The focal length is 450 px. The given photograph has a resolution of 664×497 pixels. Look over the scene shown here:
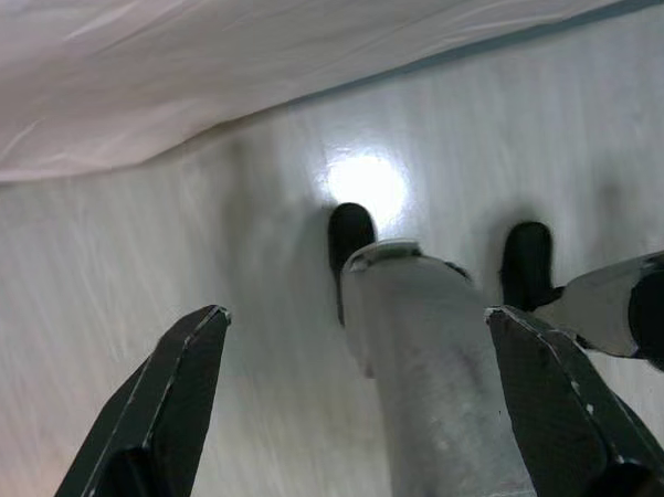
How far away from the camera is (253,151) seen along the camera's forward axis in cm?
62.3

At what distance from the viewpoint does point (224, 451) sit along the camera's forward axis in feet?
2.304

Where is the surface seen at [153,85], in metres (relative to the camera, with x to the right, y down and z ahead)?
(-0.125, -0.114, 0.311)

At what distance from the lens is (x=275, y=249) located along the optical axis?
653mm

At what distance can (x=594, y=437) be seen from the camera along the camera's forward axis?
2.74 inches

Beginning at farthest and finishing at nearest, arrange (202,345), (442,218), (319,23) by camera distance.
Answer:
1. (442,218)
2. (319,23)
3. (202,345)

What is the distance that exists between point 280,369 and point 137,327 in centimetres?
22.6

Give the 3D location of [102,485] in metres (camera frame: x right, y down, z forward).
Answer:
(-0.032, 0.033, 0.062)

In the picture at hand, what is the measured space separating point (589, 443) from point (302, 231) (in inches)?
23.08

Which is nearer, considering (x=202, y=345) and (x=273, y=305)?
(x=202, y=345)

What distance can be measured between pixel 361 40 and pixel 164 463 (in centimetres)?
32.2

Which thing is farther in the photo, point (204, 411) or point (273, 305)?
point (273, 305)

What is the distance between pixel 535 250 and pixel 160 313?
0.549 meters

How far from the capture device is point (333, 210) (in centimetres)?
63.9

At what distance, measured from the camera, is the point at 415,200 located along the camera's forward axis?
2.119 feet

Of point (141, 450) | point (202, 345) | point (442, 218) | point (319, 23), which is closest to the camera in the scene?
point (141, 450)

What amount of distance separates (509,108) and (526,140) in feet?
0.168

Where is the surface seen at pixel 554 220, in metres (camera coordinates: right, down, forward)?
(0.328, -0.041, 0.663)

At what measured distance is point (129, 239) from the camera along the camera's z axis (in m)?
0.650

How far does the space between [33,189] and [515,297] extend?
0.708 metres

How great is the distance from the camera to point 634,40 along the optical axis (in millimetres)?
626

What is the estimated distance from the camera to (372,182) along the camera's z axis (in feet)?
2.094
